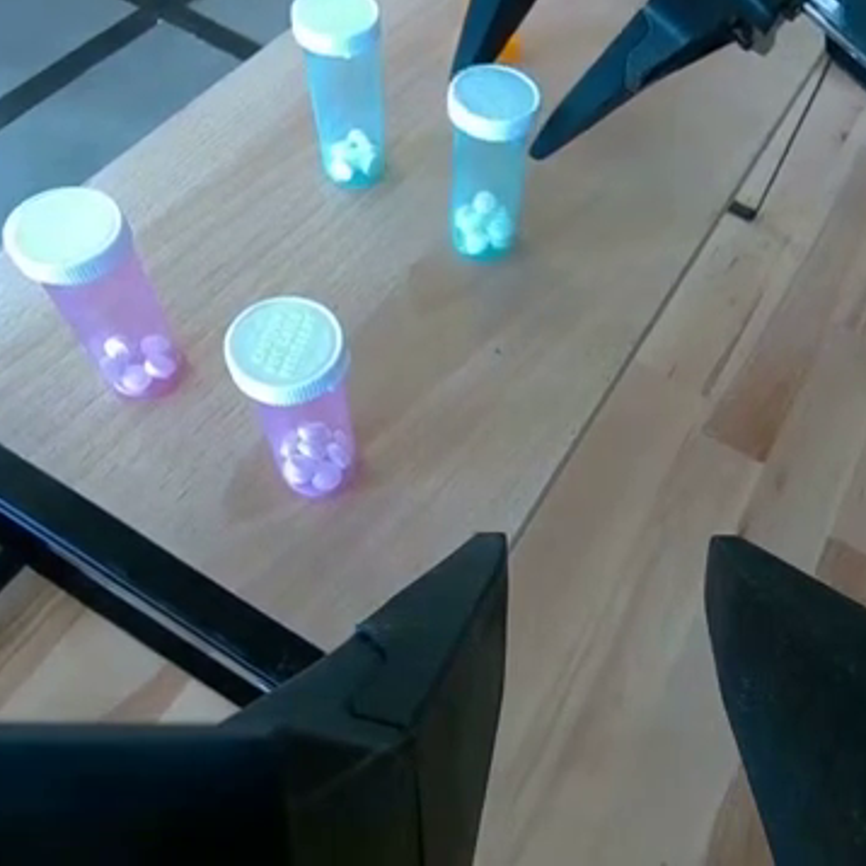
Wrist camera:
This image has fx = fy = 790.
wrist camera vertical offset from the gripper axis to the white cap at (284,347)
15 millimetres up
wrist camera vertical offset from the gripper axis to the pink bottle at (68,240)
(A) 36 millimetres up (B) 36 millimetres down
A
what is distance of the pink bottle at (68,240) to the camera
(A) 183 millimetres (B) 92 millimetres
A
Where is the white cap at (284,347) left-right relative to the gripper fingers, and how far?
(A) 69 millimetres to the left (B) 69 millimetres to the right
A
The pink bottle at (68,240) sits on which side of the fingers, left or right?
(A) left (B) right
A
